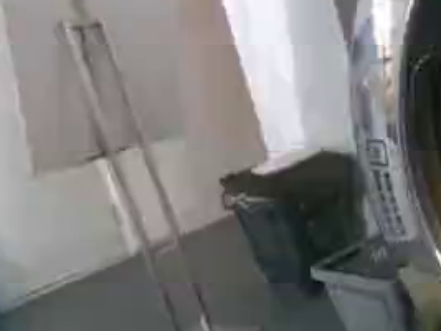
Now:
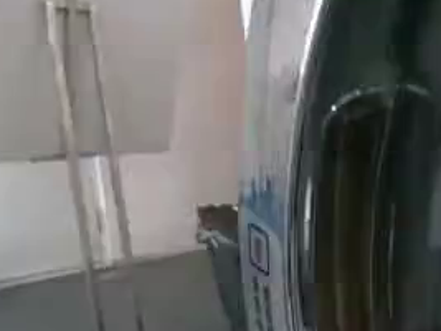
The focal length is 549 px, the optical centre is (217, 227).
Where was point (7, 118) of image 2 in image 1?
[52, 132]
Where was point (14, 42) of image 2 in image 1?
[45, 65]
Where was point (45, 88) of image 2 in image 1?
[78, 100]
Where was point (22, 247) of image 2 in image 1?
[51, 254]
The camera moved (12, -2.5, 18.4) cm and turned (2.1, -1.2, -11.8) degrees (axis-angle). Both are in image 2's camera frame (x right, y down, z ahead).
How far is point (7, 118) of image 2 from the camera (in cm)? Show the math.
In image 1: (52, 132)
Lens distortion: small
Without the rotation = (52, 132) rotated by (-2.1, 1.2, 11.8) degrees = (86, 123)
Disparity in x = 86 - 7 = 79 px
Pixels from centre = 86 - 217 = -131 px
Depth = (focal length × move right - pixels from centre × move ahead) / disparity = (549 × 12 - (-131) × 18.4) / 79 = (6588 - (-2410.4)) / 79 = 8998.4 / 79 = 113.9 cm
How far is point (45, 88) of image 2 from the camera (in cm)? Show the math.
In image 1: (78, 100)
Lens distortion: small
Without the rotation = (78, 100) rotated by (-2.1, 1.2, 11.8) degrees = (118, 97)
Disparity in x = 118 - 45 = 73 px
Pixels from centre = 118 - 217 = -99 px
Depth = (focal length × move right - pixels from centre × move ahead) / disparity = (549 × 12 - (-99) × 18.4) / 73 = (6588 - (-1821.6)) / 73 = 8409.6 / 73 = 115.2 cm
